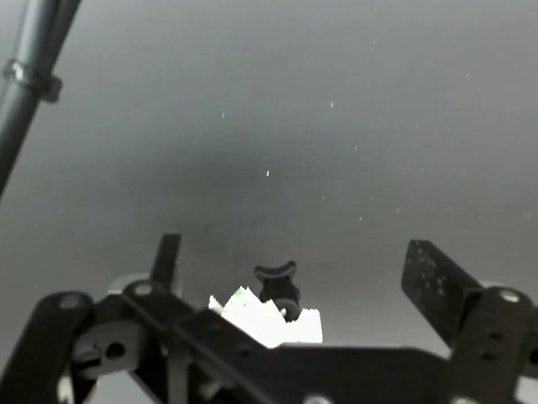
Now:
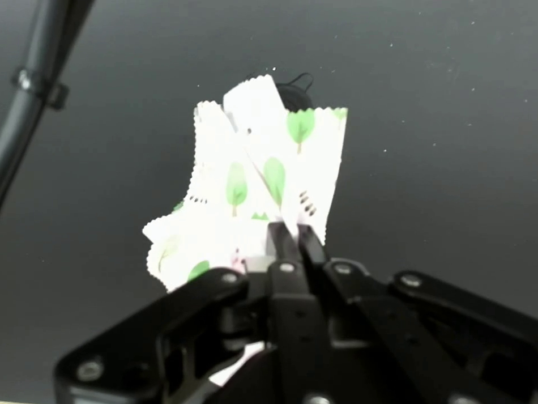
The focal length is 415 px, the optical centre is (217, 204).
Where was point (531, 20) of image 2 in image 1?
[461, 117]
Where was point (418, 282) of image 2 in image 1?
on the gripper
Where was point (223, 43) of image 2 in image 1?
[227, 160]
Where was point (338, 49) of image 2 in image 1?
[316, 154]
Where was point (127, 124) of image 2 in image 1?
[160, 224]
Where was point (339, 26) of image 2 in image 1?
[314, 138]
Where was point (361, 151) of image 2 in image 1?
[341, 221]
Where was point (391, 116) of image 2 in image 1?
[362, 195]
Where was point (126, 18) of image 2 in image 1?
[150, 152]
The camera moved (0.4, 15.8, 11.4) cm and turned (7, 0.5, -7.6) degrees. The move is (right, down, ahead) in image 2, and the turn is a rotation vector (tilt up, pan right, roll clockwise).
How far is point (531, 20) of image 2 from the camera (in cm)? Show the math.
Same point in image 1: (461, 117)
Lens distortion: small
Corrected for the turn = (461, 117) rotated by (-7, -0.5, 7.6) degrees = (459, 201)
Parallax in y = 201 - 20 = 181 px
Pixels from centre = 201 - 204 = -3 px
Depth = (focal length * move down - pixels from centre * move ahead) / parallax = (415 * 15.8 - (-3) * 11.4) / 181 = (6557 - (-34.2)) / 181 = 6591.2 / 181 = 36.4 cm
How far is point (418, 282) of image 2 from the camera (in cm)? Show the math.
Same point in image 1: it moves with the camera, so can't triangulate
Depth: about 12.0 cm
